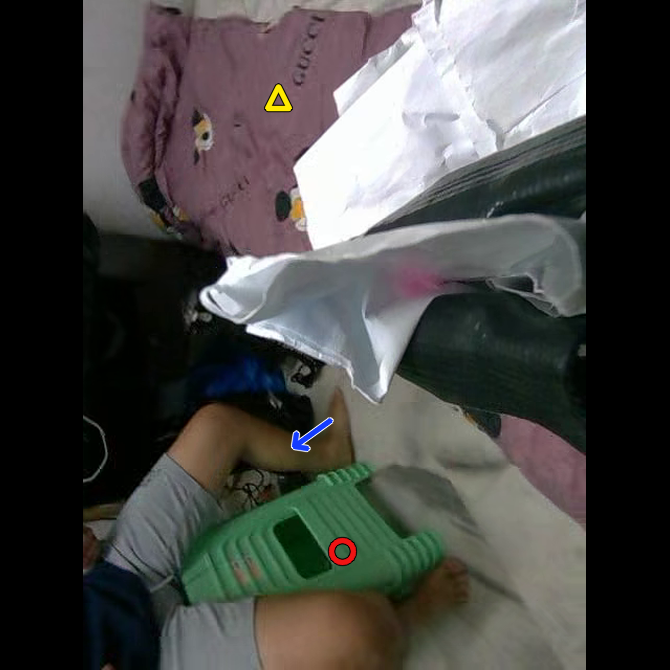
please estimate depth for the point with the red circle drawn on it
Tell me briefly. About 87.7 centimeters.
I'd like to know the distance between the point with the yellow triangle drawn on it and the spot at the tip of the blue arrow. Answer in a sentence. That's roughly 72.5 centimeters.
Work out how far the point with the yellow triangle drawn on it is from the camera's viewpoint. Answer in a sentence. It's about 70.5 centimeters away.
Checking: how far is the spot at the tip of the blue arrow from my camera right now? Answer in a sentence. It's 101.0 centimeters away.
